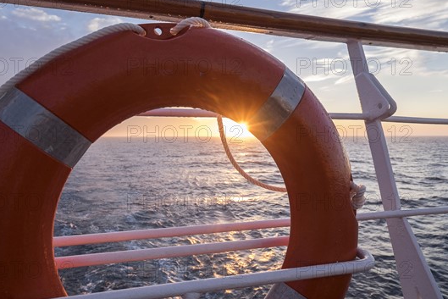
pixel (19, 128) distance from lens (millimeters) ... 616
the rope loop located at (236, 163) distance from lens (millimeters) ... 930
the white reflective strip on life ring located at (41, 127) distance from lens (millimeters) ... 627
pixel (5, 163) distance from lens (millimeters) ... 605
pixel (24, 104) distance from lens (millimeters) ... 621
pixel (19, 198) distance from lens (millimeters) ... 609
